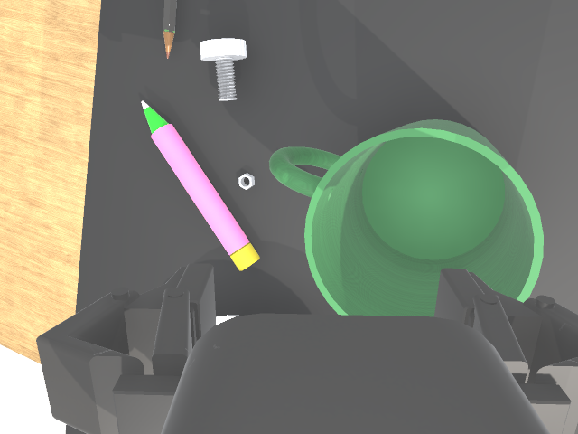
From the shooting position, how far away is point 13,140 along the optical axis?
57.35 inches

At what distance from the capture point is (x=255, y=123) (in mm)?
312

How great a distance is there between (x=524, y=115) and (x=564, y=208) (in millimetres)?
57

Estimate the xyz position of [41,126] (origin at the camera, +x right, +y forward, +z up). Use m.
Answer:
(-0.747, 1.405, 0.275)

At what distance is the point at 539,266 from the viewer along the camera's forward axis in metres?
0.165

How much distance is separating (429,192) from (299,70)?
111 mm

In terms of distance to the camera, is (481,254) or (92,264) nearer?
(481,254)

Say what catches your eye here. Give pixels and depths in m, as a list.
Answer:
- nut (243, 183): 0.322 m
- mug (414, 218): 0.287 m
- bolt (224, 60): 0.290 m
- marker (200, 190): 0.319 m

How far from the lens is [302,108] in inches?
11.77

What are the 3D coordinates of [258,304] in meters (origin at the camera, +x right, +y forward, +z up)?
(-0.022, 0.342, -0.064)

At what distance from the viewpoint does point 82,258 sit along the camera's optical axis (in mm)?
390

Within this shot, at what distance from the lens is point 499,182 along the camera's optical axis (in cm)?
26.6

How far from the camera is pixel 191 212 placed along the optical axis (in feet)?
1.129

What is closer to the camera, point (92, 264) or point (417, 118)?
point (417, 118)

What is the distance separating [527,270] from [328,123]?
0.527 ft

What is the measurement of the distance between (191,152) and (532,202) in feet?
0.771

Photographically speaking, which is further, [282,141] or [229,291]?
[229,291]

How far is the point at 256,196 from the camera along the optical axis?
0.324 metres
